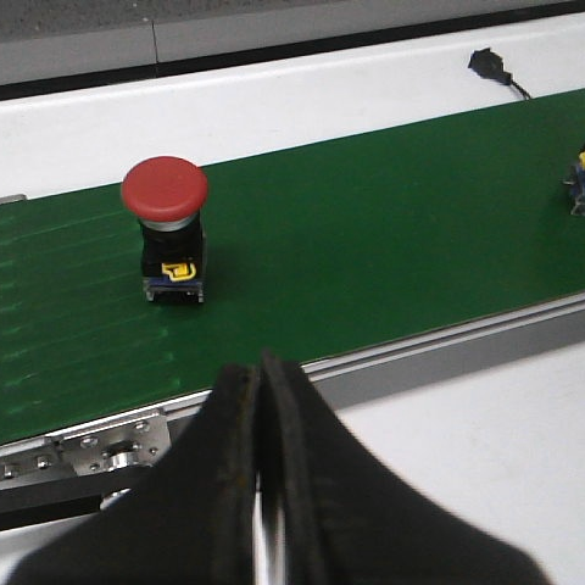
Looking through the camera, the red button near (165, 189) is about 25.6 centimeters away.
The red button near (165, 189) measures 3.6 centimeters across.
Going straight from the red button near (165, 189) to the green conveyor belt near (355, 243) covers 12.9 centimeters.
The estimated depth of the green conveyor belt near (355, 243) from the camera is 34.1 centimeters.
